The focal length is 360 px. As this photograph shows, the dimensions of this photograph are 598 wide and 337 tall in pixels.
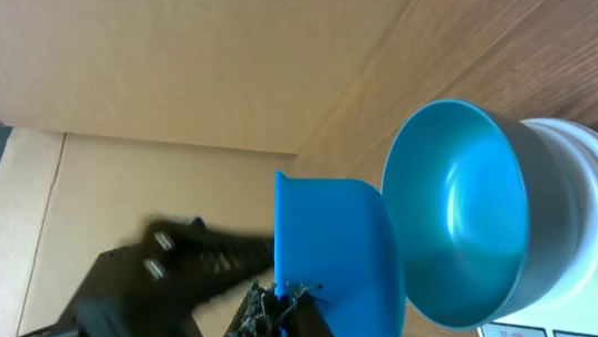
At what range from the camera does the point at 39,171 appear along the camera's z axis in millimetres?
918

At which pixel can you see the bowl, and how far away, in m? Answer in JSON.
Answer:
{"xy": [460, 217], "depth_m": 0.333}

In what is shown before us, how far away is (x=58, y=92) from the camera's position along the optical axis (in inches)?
27.24

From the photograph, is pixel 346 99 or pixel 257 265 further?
pixel 346 99

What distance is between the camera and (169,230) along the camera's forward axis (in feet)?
0.555

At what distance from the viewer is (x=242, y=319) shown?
0.073 metres

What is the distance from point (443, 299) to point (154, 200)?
788mm

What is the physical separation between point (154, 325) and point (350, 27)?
0.524m

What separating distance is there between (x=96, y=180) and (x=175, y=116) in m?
0.310

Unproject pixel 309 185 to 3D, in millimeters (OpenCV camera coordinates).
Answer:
(3, 6, 119)

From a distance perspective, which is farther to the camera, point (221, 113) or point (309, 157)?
point (309, 157)

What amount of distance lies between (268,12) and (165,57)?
201 millimetres

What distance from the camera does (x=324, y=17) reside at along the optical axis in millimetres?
537

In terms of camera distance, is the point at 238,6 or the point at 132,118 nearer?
the point at 238,6

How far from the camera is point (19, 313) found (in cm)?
81.4

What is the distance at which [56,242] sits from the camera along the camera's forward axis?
0.855 m

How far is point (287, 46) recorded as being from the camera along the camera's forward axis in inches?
23.36

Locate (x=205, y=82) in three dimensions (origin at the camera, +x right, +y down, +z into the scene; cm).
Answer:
(-17.4, -16.1, 67.3)
